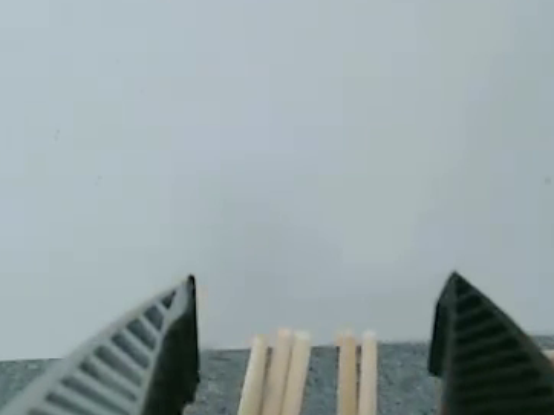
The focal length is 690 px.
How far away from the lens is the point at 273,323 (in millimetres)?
453

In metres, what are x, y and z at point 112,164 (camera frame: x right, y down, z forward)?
(-0.088, -0.023, 0.367)

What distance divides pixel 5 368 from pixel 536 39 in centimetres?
36.2

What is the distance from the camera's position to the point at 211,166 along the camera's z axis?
0.380 metres

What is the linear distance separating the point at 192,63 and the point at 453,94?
147 millimetres

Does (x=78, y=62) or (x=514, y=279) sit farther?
(x=514, y=279)

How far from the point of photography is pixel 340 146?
15.36 inches

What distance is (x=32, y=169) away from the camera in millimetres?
360

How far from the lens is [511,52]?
37.5 centimetres

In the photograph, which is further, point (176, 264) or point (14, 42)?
point (176, 264)

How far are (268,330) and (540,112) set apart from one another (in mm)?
214

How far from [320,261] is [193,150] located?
0.375ft

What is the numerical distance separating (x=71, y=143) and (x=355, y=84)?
153 millimetres

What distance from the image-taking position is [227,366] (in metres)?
0.446

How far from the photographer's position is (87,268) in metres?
0.401

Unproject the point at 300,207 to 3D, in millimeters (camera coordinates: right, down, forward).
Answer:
(14, 0, 408)

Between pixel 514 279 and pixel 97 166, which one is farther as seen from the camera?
pixel 514 279

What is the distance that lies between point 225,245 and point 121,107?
108mm

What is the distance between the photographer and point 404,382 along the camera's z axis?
453 millimetres

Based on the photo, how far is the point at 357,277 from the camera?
1.464 ft

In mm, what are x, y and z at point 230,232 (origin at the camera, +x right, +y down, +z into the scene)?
(-28, 14, 407)
